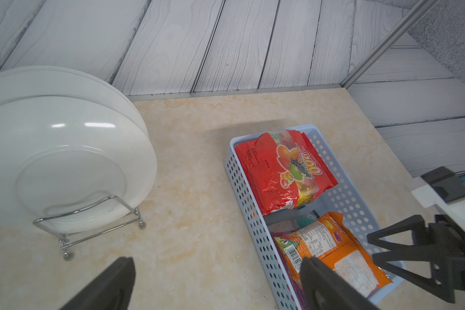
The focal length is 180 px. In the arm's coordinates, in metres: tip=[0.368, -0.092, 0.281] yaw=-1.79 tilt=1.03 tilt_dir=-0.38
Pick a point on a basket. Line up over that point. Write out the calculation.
Basket: at (250, 212)
Going straight down, the gripper lands at: (175, 271)
Gap right in the image ≈ 0.134 m
Gap up in the image ≈ 0.093 m
Image right, in the arm's axes = (cos(yaw), sin(yaw)) = (cos(-1.79), sin(-1.79)) = (-0.217, -0.976)
Image up, in the arm's axes = (-sin(yaw), cos(yaw)) = (0.976, -0.217)
Move = gap right × image right + gap up × image up = 0.134 × (-0.217, -0.976) + 0.093 × (0.976, -0.217) = (0.062, -0.151) m
New position = tip + move = (0.368, -0.092) + (0.062, -0.151) = (0.430, -0.243) m
Length of the move = √(0.062² + (-0.151)²) = 0.163 m
Lined up before moving (within 0.02 m)? 0.163 ≥ 0.02, so no
